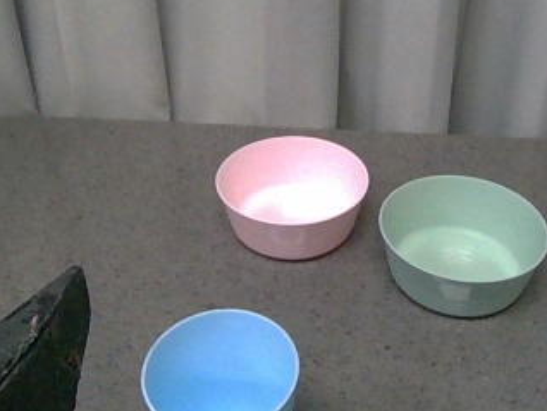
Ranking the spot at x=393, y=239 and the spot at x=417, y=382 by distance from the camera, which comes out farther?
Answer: The spot at x=393, y=239 is the farther one.
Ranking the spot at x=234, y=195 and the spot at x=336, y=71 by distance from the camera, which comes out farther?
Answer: The spot at x=336, y=71 is the farther one.
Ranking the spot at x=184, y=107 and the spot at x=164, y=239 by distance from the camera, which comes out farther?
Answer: The spot at x=184, y=107 is the farther one.
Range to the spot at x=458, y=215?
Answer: Somewhere near 21.1 inches.
